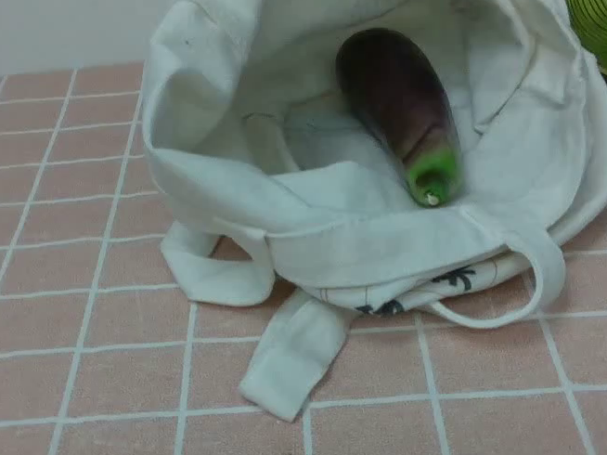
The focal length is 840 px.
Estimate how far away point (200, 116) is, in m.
0.31
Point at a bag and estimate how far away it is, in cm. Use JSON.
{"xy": [327, 233], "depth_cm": 29.0}
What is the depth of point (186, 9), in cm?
30.4
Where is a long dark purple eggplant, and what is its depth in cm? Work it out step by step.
Pixel: (389, 80)
Opposite edges: (375, 136), (443, 87)
Size in pixels = √((443 − 375)² + (136 − 87)²) = 84 px
Physical size ≈ 3.8 cm
Distance = focal length × physical size ÷ size in pixels = 840 × 3.8 ÷ 84 = 38.0 cm
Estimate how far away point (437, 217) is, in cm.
30.8
